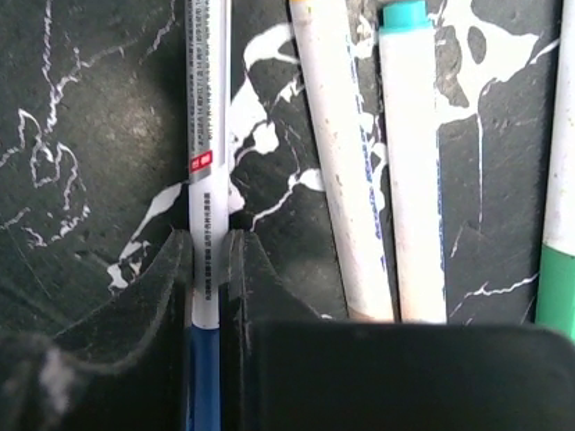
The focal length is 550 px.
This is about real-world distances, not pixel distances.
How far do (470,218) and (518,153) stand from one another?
2.2cm

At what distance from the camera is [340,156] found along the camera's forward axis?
139 millimetres

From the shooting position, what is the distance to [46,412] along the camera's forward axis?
0.118 feet

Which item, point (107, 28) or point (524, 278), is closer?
point (107, 28)

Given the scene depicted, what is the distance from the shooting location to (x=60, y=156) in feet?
0.468

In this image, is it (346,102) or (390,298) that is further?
(390,298)

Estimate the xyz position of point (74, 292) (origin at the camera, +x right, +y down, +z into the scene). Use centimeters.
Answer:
(-6.3, 2.3, 15.8)

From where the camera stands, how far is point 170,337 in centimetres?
7.9

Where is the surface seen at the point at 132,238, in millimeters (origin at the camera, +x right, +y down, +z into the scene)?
(-44, 7, 153)

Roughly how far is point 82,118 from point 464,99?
10.1cm

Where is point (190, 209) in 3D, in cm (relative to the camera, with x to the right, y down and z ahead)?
(-2.5, -0.2, 14.1)

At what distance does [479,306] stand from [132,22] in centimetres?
12.8

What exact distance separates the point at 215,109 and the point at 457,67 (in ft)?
0.210

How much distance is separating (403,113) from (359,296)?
0.172 feet

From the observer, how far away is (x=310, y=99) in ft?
0.450

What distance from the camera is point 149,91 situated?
0.454 ft

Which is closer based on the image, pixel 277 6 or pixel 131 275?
pixel 277 6

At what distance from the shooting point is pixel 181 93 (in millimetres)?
139

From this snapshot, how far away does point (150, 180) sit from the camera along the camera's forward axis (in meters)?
0.147

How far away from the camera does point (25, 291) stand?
0.514 feet

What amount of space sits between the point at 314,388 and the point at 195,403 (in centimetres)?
13.8
